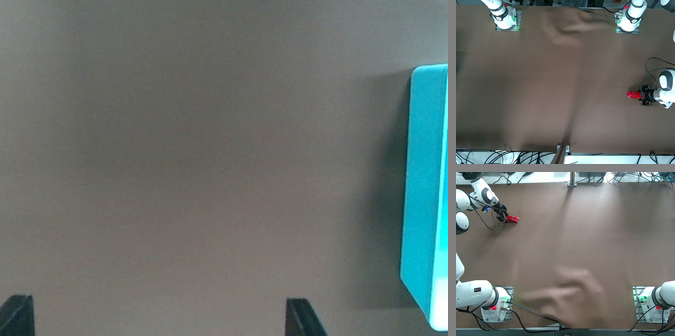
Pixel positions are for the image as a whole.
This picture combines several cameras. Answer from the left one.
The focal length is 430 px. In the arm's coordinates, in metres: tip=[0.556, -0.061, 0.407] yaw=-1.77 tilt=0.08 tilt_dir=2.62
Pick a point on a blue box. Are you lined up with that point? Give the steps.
Blue box: at (420, 193)
Spot straight below the gripper: (188, 146)
Gap right in the image: about 0.260 m
Gap up in the image: about -0.051 m
Image right, in the arm's axes = (cos(yaw), sin(yaw)) = (cos(-1.77), sin(-1.77)) = (-0.198, -0.980)
Image up, in the arm's axes = (-sin(yaw), cos(yaw)) = (0.980, -0.198)
Move = gap right * image right + gap up * image up = 0.260 * (-0.198, -0.980) + (-0.051) * (0.980, -0.198) = (-0.101, -0.245) m
New position = tip + move = (0.556, -0.061) + (-0.101, -0.245) = (0.455, -0.306) m
Distance to move = sqrt((-0.101)^2 + (-0.245)^2) = 0.265 m
Lined up (within 0.02 m)? 0.265 >= 0.02, so no
